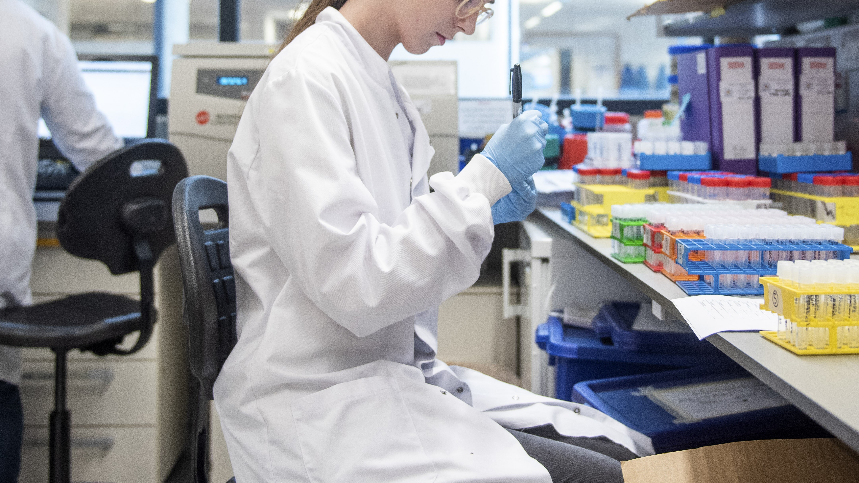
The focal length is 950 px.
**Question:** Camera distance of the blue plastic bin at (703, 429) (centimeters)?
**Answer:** 133.2

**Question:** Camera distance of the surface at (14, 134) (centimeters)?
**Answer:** 189.7

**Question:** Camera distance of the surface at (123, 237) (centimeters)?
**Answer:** 180.9

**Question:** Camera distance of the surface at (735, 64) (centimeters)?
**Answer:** 181.3

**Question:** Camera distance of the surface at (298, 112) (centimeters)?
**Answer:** 106.0

